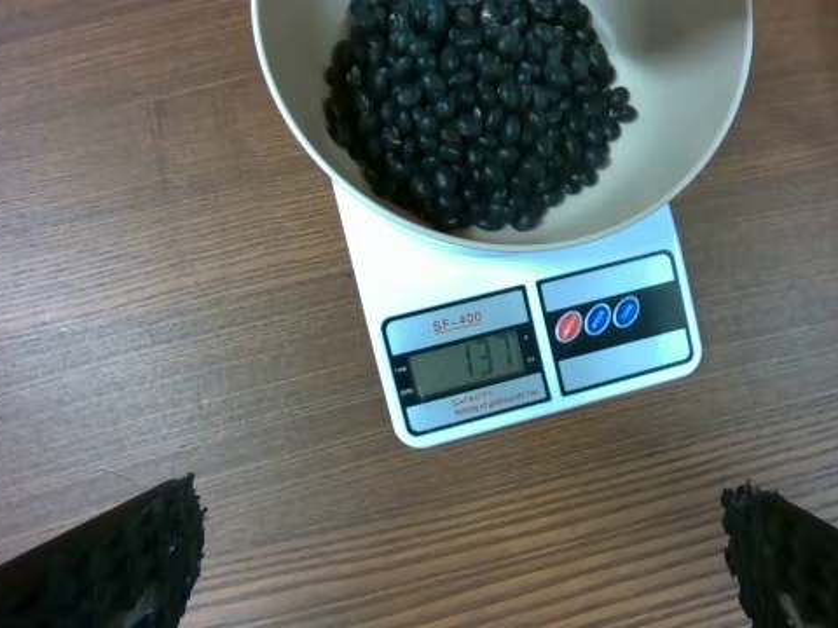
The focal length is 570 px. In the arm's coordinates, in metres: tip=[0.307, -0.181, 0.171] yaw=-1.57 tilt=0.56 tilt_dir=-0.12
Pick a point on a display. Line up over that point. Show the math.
Display: at (482, 360)
Spot straight below the gripper: (448, 425)
Error right in the image ≈ 0.016 m
Error up in the image ≈ 0.029 m
Image right, in the arm's axes = (cos(yaw), sin(yaw)) = (cos(-1.57), sin(-1.57)) = (0.001, -1.000)
Image up, in the arm's axes = (-sin(yaw), cos(yaw)) = (1.000, 0.001)
Move = error right × image right + error up × image up = 0.016 × (0.001, -1.000) + 0.029 × (1.000, 0.001) = (0.029, -0.016) m
Target = tip + move = (0.307, -0.181) + (0.029, -0.016) = (0.336, -0.197) m
Length of the move = √(0.029² + (-0.016)²) = 0.033 m
Lined up before the move (within 0.02 m)? 0.033 ≥ 0.02, so no
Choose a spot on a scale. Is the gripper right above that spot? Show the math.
Scale: at (521, 334)
Spot straight below the gripper: (448, 425)
Error right in the image ≈ 0.033 m
Error up in the image ≈ 0.042 m
Image right, in the arm's axes = (cos(yaw), sin(yaw)) = (cos(-1.57), sin(-1.57)) = (0.001, -1.000)
Image up, in the arm's axes = (-sin(yaw), cos(yaw)) = (1.000, 0.001)
Move = error right × image right + error up × image up = 0.033 × (0.001, -1.000) + 0.042 × (1.000, 0.001) = (0.042, -0.033) m
Target = tip + move = (0.307, -0.181) + (0.042, -0.033) = (0.349, -0.214) m
Length of the move = √(0.042² + (-0.033)²) = 0.053 m
Lined up (within 0.02 m)? 0.053 ≥ 0.02, so no
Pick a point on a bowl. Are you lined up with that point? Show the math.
Bowl: at (676, 42)
Spot straight below the gripper: (448, 425)
Error right in the image ≈ 0.089 m
Error up in the image ≈ 0.157 m
Image right, in the arm's axes = (cos(yaw), sin(yaw)) = (cos(-1.57), sin(-1.57)) = (0.001, -1.000)
Image up, in the arm's axes = (-sin(yaw), cos(yaw)) = (1.000, 0.001)
Move = error right × image right + error up × image up = 0.089 × (0.001, -1.000) + 0.157 × (1.000, 0.001) = (0.157, -0.089) m
Target = tip + move = (0.307, -0.181) + (0.157, -0.089) = (0.464, -0.270) m
Length of the move = √(0.157² + (-0.089)²) = 0.180 m
Lined up (within 0.02 m)? 0.180 ≥ 0.02, so no
